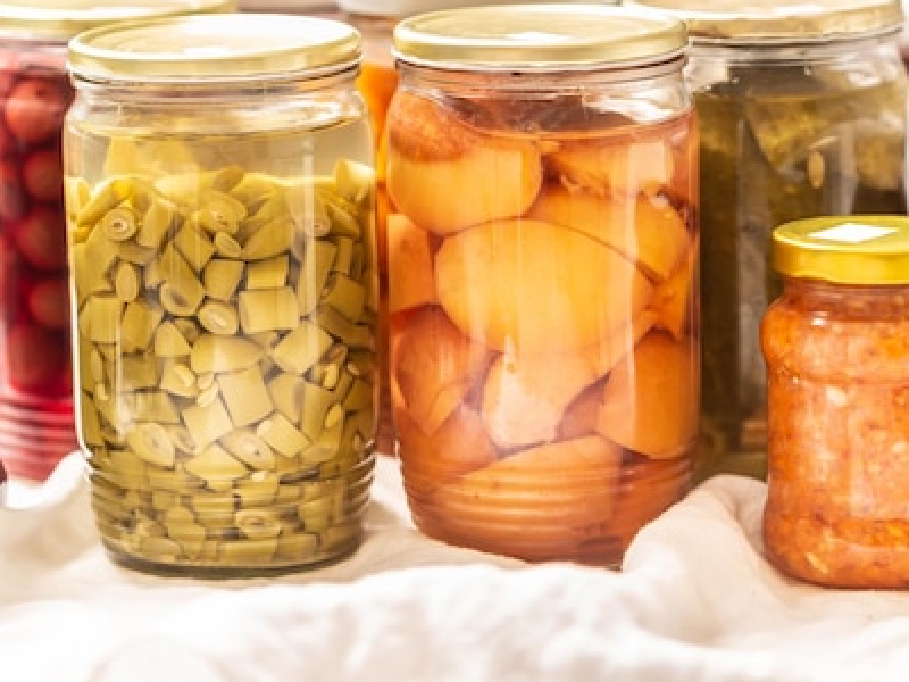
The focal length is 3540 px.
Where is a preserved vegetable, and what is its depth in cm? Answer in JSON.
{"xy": [223, 292], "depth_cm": 100.8}
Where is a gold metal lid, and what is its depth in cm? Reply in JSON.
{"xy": [539, 37], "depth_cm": 100.9}
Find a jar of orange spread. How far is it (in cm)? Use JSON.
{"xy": [873, 403], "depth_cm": 100.2}
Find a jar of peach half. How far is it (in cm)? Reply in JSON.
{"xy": [541, 273], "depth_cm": 101.3}
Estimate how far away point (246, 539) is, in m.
1.031
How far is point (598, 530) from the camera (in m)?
1.039
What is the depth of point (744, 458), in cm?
109.7
